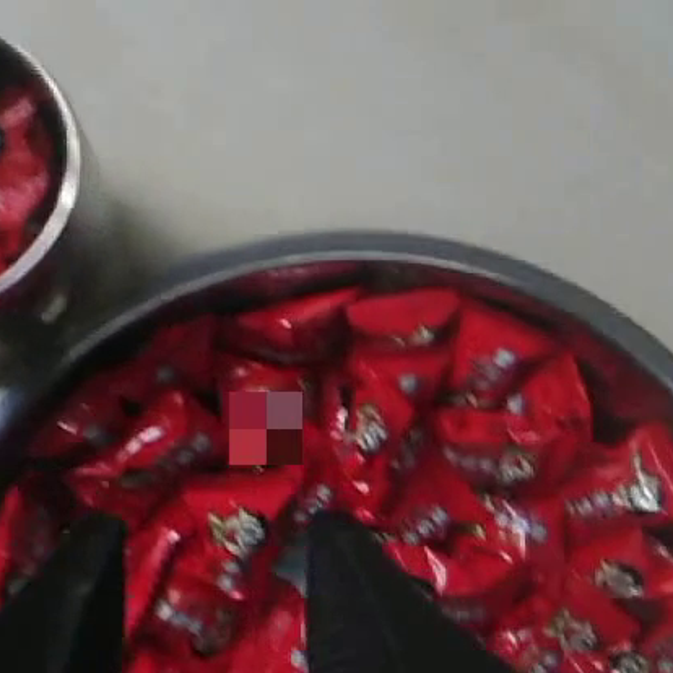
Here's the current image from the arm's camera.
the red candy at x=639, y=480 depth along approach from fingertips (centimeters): 8.9
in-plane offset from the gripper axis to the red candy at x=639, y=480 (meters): right by 0.113 / down by 0.035
